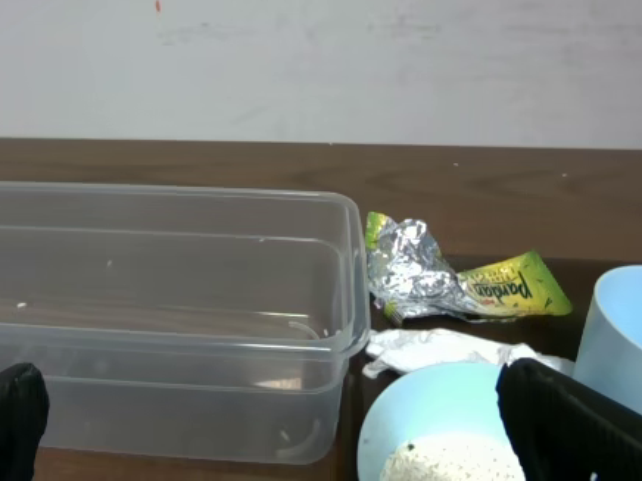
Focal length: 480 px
Question: is the robot's hand on the left or right of the bowl at pixel column 439, row 400 in this shot?
Answer: Left

Question: Would 9 in of travel straight ahead put the fingertips further forward than the bowl at pixel column 439, row 400? (yes/no)
Answer: Yes

